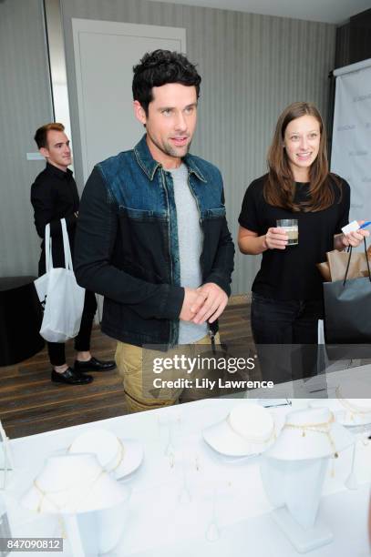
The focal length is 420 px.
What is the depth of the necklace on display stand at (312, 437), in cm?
72.5
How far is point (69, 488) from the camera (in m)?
0.624
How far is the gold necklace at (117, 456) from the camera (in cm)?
89.7
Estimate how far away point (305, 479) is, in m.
0.750
